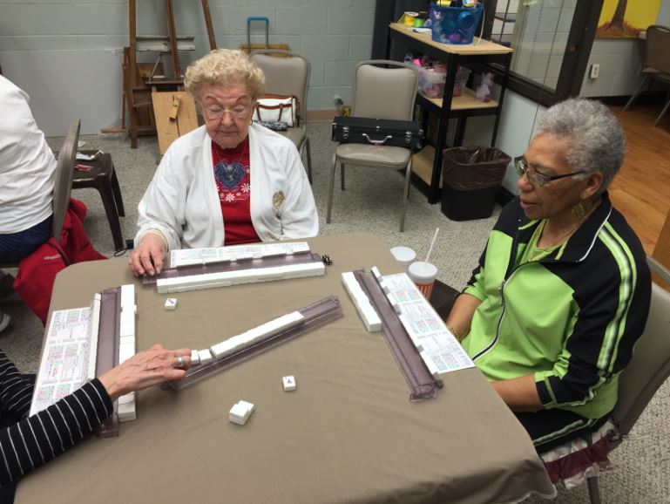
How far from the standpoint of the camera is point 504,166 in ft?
10.2

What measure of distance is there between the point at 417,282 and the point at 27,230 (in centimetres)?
162

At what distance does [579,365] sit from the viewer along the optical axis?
1122mm

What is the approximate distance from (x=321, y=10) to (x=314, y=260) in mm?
3770

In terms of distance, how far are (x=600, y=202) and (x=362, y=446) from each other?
0.81 m

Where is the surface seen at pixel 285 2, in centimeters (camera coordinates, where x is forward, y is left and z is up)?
(430, 44, 222)

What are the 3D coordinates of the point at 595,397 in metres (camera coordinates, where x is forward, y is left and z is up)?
(1.19, -0.64, -0.36)

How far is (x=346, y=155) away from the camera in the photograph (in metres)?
3.08

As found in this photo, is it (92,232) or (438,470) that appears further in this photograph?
(92,232)

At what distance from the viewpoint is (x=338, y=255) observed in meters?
1.43

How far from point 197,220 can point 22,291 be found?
0.92m

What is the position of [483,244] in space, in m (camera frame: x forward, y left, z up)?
(3.00, -0.93, 0.05)

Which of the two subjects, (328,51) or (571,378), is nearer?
(571,378)

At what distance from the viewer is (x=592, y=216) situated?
1155 millimetres

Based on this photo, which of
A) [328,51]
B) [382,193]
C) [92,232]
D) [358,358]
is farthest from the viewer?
[328,51]

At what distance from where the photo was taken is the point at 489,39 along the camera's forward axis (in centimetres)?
354

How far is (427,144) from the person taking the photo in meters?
3.95

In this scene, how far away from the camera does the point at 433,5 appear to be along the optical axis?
3.09 metres

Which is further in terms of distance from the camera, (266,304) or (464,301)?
(464,301)

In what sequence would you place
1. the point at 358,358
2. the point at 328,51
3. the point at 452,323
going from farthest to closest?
the point at 328,51
the point at 452,323
the point at 358,358

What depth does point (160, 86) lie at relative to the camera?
12.9 ft

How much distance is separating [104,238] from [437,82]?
2410 mm

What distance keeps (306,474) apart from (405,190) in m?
2.36
